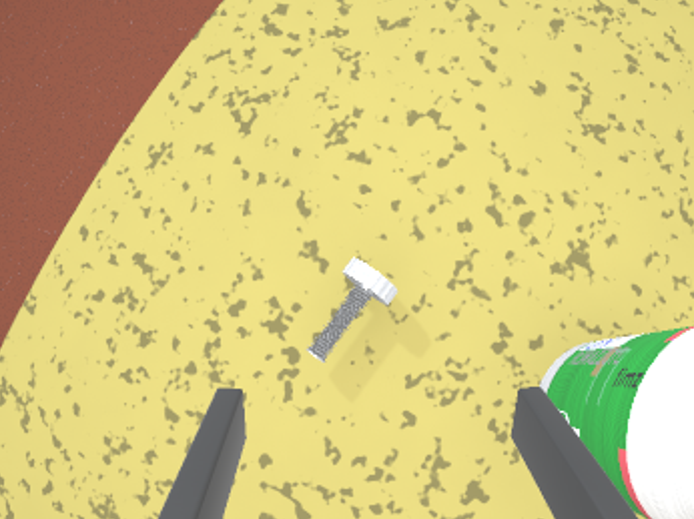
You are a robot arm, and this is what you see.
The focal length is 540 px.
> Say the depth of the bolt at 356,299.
221 millimetres, roughly.
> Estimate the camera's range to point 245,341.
238 millimetres, roughly.
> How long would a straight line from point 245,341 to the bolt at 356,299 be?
56 millimetres or so.
